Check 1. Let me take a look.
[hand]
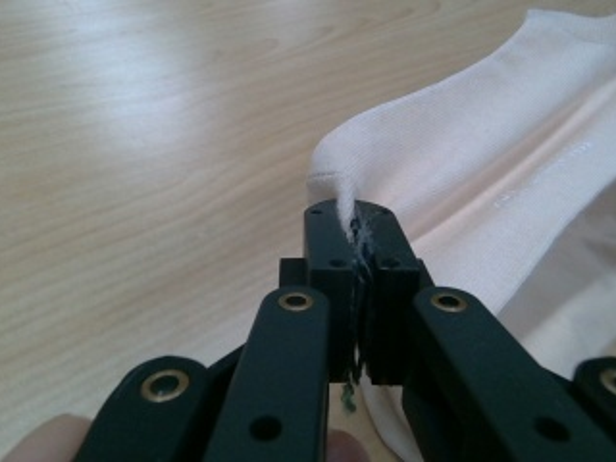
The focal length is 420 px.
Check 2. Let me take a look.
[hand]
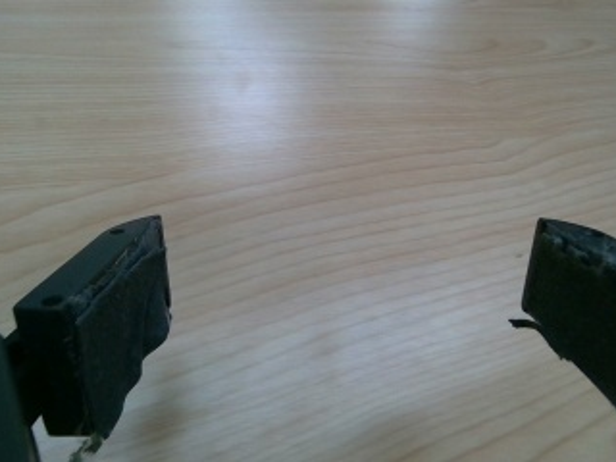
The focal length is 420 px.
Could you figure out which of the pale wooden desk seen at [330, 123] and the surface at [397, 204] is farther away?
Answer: pale wooden desk seen at [330, 123]
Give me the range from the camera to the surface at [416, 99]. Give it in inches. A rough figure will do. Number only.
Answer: 9
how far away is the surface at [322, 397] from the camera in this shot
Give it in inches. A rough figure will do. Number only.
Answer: 4
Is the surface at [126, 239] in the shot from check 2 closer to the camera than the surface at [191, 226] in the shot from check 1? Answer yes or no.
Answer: yes
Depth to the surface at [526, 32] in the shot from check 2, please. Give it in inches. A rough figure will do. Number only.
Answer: 12
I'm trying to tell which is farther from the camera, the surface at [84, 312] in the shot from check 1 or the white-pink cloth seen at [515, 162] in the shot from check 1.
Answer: surface at [84, 312] in the shot from check 1
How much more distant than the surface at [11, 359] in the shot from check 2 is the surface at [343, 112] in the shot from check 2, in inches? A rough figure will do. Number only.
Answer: 5
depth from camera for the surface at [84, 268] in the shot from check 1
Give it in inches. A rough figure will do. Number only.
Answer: 6
